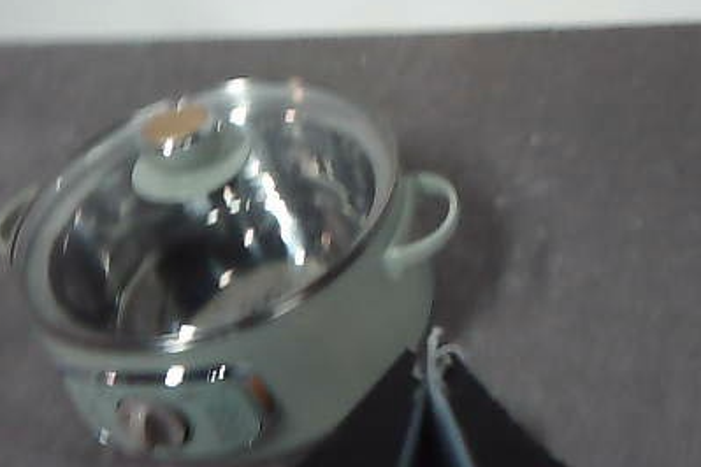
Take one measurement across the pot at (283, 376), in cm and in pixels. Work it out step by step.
True span ~ 22.2 cm
Edges: (66, 387), (396, 160)
Apparent span = sqrt((396 - 66)**2 + (387 - 160)**2) = 401 px
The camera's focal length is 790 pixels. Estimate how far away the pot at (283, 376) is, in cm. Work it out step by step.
Depth = focal length * true span / apparent span = 790 * 22.2 / 401 = 43.7 cm
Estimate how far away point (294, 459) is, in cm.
49.3
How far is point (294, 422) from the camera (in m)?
0.447
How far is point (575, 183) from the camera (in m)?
0.636
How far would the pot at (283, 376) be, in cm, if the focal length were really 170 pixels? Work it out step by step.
Depth = focal length * true span / apparent span = 170 * 22.2 / 401 = 9.4 cm
